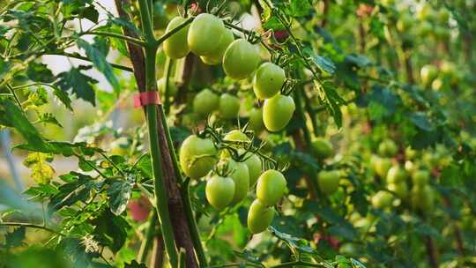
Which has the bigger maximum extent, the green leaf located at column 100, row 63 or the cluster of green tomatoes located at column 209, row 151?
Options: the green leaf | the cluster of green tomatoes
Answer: the cluster of green tomatoes
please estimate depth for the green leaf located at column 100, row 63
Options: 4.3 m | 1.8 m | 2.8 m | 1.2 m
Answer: 1.2 m
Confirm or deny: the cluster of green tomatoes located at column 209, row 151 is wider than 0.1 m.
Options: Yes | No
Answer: Yes
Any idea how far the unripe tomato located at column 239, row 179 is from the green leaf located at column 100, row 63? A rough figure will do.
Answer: 0.2 m
